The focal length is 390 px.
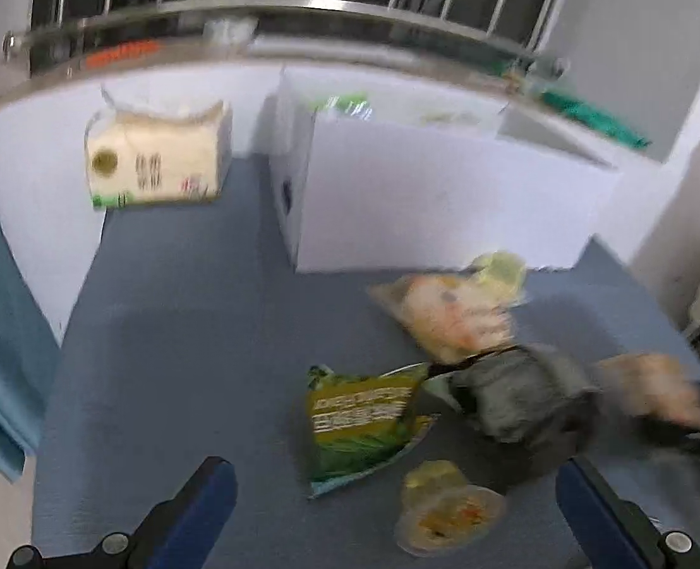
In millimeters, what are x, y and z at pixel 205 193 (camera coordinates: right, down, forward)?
(-133, -86, 333)

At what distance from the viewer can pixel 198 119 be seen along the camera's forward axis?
29.9 cm

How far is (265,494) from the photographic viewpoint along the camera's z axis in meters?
0.155

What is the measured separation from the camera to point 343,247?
10.69 inches

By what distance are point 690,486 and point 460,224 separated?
26.7 centimetres

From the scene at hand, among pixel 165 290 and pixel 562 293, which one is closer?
pixel 165 290

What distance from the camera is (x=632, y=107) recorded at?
0.621m

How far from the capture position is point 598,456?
18.6 cm

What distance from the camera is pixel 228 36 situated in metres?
0.547

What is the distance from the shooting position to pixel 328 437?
0.161 m

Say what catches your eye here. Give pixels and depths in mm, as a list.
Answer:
- green snack bag (356,422): 164 mm
- tissue box (157,159): 303 mm
- dark bag (524,409): 156 mm
- white box (445,207): 267 mm
- jelly cup (445,513): 134 mm

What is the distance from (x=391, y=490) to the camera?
0.164 metres

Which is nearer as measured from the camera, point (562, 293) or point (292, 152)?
point (292, 152)

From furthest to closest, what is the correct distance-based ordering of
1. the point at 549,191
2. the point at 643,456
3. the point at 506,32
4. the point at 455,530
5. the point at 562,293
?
1. the point at 506,32
2. the point at 562,293
3. the point at 549,191
4. the point at 643,456
5. the point at 455,530

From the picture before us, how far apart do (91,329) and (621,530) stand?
27.9cm

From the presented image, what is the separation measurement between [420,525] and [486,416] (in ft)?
0.193

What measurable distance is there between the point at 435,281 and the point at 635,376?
149 mm

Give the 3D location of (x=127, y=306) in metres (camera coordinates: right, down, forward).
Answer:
(-0.151, 0.009, 0.232)
